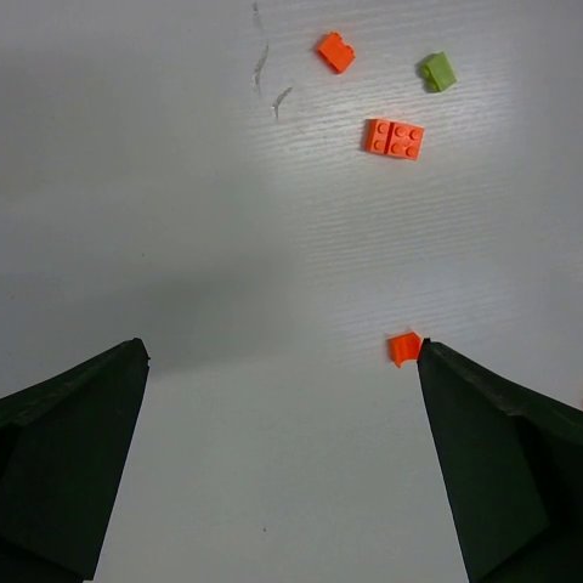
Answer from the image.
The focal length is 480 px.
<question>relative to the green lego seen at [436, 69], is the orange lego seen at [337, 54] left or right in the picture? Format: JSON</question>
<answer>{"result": "left"}</answer>
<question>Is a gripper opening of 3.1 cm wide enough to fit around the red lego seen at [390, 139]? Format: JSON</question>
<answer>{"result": true}</answer>
